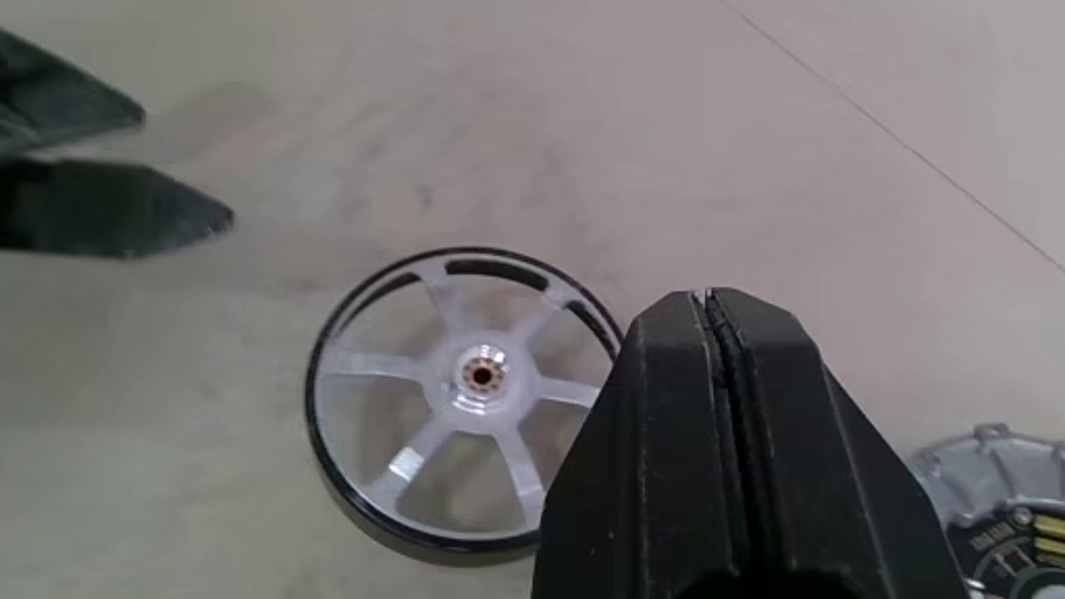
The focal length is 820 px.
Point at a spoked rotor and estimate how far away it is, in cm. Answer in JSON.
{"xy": [454, 475], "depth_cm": 21.2}
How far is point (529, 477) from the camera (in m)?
0.195
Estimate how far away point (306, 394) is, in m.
0.192
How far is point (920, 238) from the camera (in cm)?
29.2
